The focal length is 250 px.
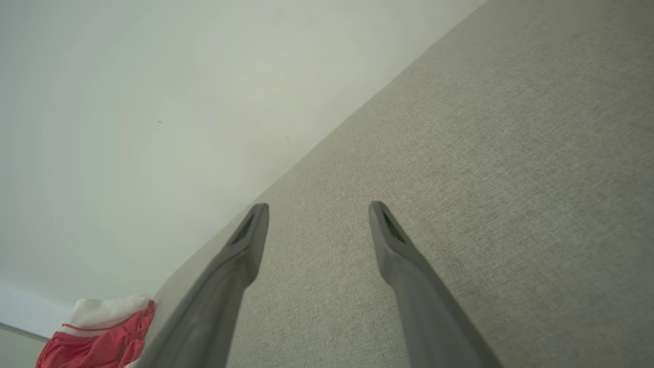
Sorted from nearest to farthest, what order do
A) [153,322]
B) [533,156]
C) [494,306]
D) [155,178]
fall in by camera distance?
[494,306] → [533,156] → [153,322] → [155,178]

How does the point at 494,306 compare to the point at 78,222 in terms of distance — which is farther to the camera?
the point at 78,222

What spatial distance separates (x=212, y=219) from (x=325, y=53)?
565mm

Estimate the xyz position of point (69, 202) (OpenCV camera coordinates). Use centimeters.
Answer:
(-75.6, -0.3, 70.1)

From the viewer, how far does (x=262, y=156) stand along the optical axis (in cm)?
67.0

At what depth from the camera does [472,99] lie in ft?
0.794

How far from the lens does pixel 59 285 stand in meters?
0.892

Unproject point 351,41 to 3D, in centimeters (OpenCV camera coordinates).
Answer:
(5.2, -35.1, 53.7)

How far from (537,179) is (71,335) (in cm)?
67.3

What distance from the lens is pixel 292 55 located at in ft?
1.781

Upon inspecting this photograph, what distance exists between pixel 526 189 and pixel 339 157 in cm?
22.9

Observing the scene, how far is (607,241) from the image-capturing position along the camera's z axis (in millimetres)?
122

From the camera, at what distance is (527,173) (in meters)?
0.167

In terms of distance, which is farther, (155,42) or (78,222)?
(78,222)

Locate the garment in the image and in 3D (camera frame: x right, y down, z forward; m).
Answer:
(101, 332), at (-0.422, 0.242, 0.447)

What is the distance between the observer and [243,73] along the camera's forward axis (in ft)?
1.825

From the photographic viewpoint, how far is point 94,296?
36.88 inches

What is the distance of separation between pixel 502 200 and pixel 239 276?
17.4 cm
